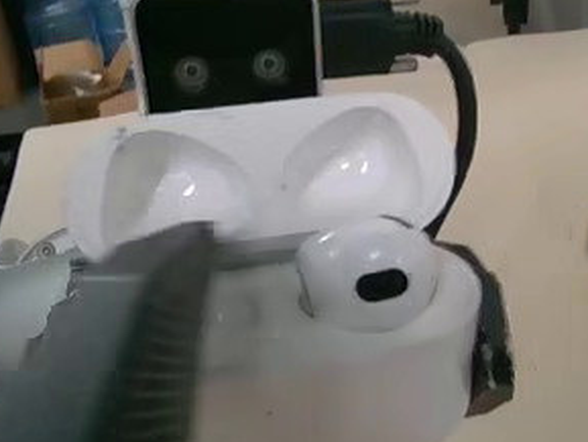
Would the spot at pixel column 434, row 27 be more than 20 in from the camera in this shot? -> no
Along the viewing direction, how far away is the spot at pixel column 434, row 426? -> approximately 5.0 in
9 in: is the spot at pixel column 387, row 280 farther than that from the camera? -> no
From the camera, how far is the spot at pixel column 450, row 337? -> approximately 4.6 in
i need the depth for the spot at pixel column 294, row 200 -> approximately 4.9 in
Is the spot at pixel column 86, row 241 less than 2 in out from the lens? -> no
Estimate depth: the spot at pixel column 363, row 375. -> approximately 4.5 in
